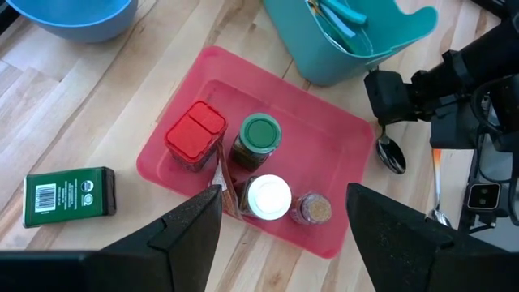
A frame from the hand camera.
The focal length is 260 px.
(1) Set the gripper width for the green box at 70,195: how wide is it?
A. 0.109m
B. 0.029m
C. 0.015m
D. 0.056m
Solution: D
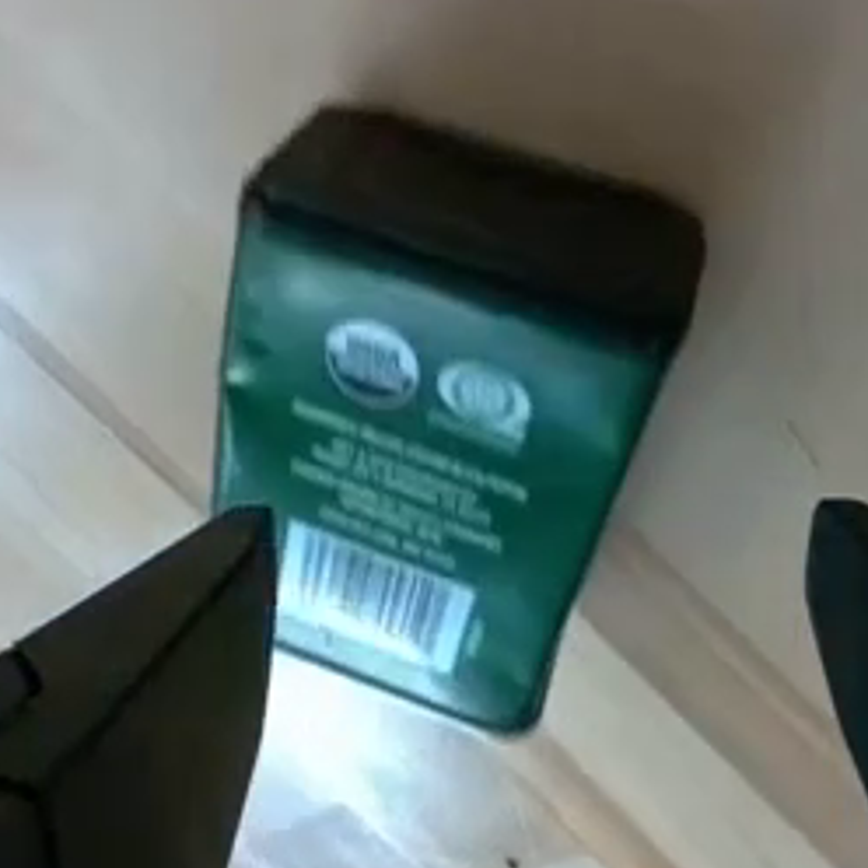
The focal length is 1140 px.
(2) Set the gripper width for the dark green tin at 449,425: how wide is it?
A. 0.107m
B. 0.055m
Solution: B
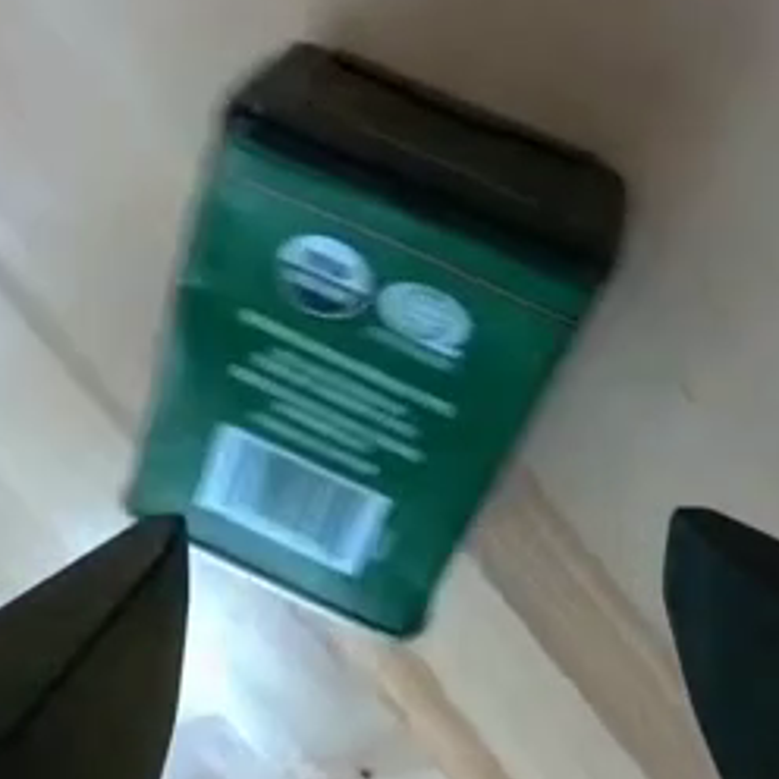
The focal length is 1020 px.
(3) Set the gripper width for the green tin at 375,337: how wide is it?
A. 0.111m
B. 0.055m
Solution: B
